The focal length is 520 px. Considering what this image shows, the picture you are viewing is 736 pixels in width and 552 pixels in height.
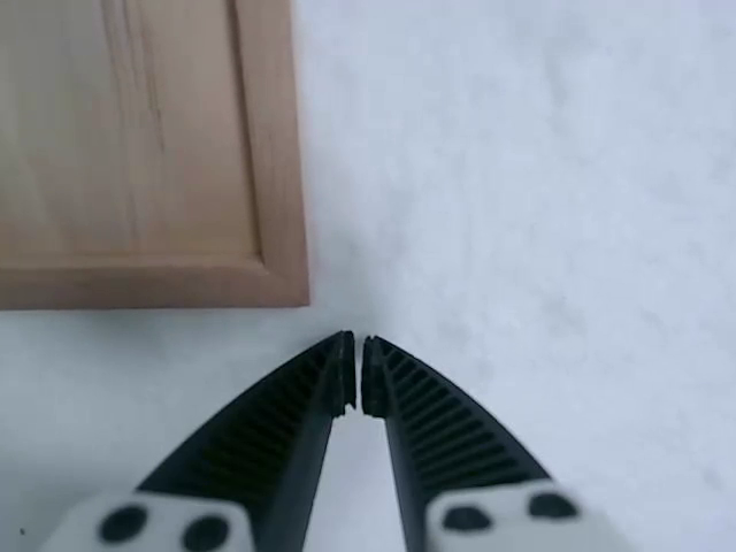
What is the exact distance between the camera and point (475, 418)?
9.6 centimetres

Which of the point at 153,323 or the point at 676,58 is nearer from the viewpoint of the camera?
the point at 676,58

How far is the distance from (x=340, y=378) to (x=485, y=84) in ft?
0.223

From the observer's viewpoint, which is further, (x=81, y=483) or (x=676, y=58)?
(x=81, y=483)

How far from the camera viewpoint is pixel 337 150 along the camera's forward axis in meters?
0.110

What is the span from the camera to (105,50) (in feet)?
0.330

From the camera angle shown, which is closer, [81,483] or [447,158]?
[447,158]

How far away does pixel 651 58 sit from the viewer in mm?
103

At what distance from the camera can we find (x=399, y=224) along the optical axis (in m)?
0.116

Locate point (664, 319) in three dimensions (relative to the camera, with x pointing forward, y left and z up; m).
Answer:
(0.125, -0.068, -0.010)

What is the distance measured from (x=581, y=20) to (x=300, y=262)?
0.074 metres

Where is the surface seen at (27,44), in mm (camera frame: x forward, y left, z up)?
(100, 68, 45)

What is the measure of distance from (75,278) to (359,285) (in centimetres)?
6.4

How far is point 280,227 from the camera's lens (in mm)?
112

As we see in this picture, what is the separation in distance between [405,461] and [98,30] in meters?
0.098

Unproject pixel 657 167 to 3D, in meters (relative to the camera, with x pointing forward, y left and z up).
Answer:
(0.111, -0.059, 0.023)

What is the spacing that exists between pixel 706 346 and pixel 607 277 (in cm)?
3.3

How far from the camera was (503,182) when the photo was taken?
11.2 centimetres

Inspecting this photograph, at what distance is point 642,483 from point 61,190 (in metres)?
0.163

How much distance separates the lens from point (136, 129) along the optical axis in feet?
0.348

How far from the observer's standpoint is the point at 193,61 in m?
0.101
